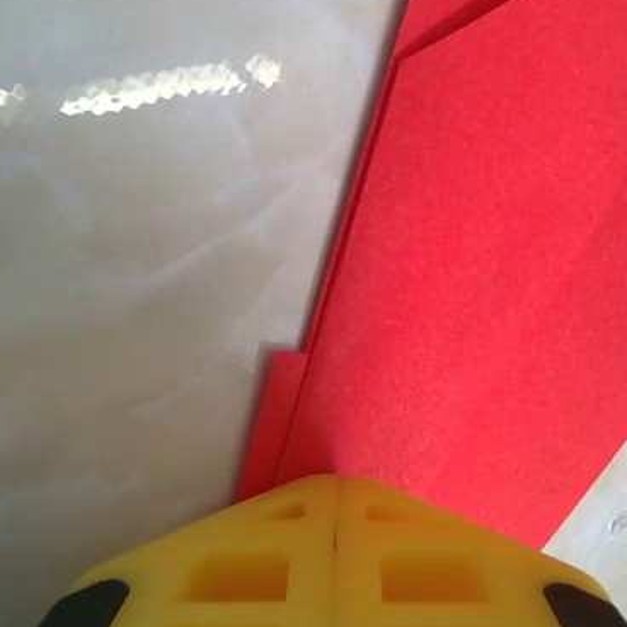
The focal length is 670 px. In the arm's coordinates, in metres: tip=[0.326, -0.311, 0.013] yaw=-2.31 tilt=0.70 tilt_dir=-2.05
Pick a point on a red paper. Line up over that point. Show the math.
Red paper: pixel (483, 362)
Going straight down, the gripper lands at: (328, 505)
Error right in the image ≈ 0.030 m
Error up in the image ≈ 0.015 m
Image right, in the arm's axes = (cos(yaw), sin(yaw)) = (cos(-2.31), sin(-2.31)) = (-0.674, -0.739)
Image up, in the arm's axes = (-sin(yaw), cos(yaw)) = (0.739, -0.674)
Move = error right × image right + error up × image up = 0.030 × (-0.674, -0.739) + 0.015 × (0.739, -0.674) = (-0.009, -0.032) m
Target = tip + move = (0.326, -0.311) + (-0.009, -0.032) = (0.317, -0.343) m
Length of the move = √((-0.009)² + (-0.032)²) = 0.033 m
Lined up before moving (within 0.02 m)? 0.033 ≥ 0.02, so no
